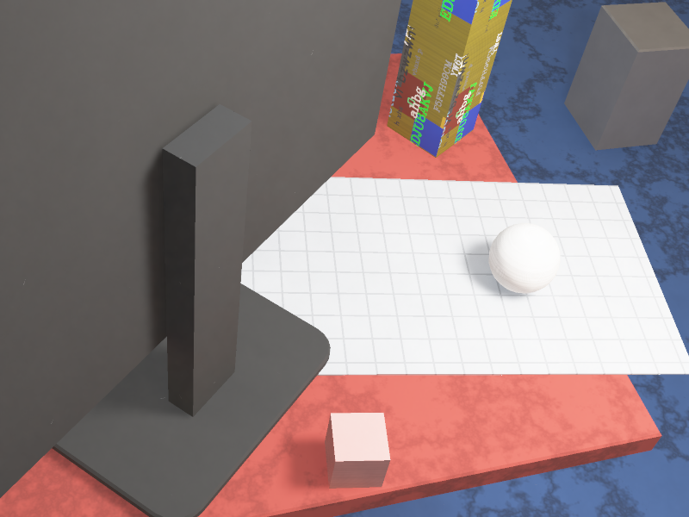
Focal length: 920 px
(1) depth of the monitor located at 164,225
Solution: 59cm.
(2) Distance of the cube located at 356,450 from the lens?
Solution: 70cm.
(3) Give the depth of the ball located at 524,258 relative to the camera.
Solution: 84cm.
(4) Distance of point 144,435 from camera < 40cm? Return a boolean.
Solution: False
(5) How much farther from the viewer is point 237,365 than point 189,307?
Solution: 14cm.
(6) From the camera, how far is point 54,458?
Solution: 71cm.
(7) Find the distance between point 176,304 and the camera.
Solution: 64cm.
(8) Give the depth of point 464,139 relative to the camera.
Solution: 103cm.
